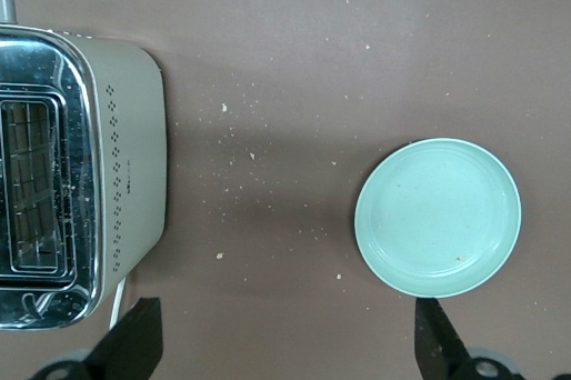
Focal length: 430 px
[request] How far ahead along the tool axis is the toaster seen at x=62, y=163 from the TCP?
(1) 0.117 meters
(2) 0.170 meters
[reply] 2
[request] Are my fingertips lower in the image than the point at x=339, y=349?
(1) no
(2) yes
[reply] 1
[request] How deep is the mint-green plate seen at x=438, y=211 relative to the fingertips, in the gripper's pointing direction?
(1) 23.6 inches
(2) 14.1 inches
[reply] 2
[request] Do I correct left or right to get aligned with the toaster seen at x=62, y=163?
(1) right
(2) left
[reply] 2
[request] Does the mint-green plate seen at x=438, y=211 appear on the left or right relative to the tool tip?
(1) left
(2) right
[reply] 2
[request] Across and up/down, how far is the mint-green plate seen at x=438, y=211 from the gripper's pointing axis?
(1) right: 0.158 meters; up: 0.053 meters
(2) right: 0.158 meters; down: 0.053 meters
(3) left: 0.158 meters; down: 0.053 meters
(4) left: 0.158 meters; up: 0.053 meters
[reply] 2
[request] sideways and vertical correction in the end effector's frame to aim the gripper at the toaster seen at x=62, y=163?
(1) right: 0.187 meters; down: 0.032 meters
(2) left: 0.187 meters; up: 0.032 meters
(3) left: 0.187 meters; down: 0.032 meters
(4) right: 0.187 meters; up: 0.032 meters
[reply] 2
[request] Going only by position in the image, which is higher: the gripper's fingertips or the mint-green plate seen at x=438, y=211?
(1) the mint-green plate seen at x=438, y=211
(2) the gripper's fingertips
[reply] 1
